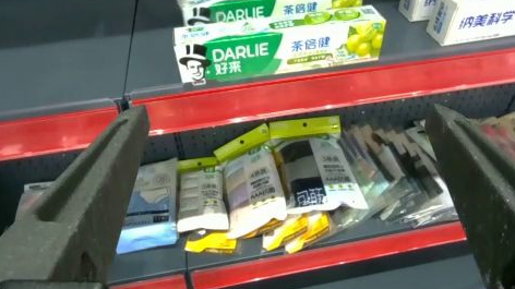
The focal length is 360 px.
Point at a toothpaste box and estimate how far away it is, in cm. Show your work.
Pixel: (258, 47)
Edge pixels: (176, 57), (383, 33)
Apparent span = √((383 − 176)² + (57 − 33)²) = 208 px
True span ≈ 22.7 cm
Depth = focal length × true span ÷ apparent span = 360 × 22.7 ÷ 208 = 39.3 cm
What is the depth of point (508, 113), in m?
0.98
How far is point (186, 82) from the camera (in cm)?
39.7
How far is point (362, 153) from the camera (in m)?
0.88
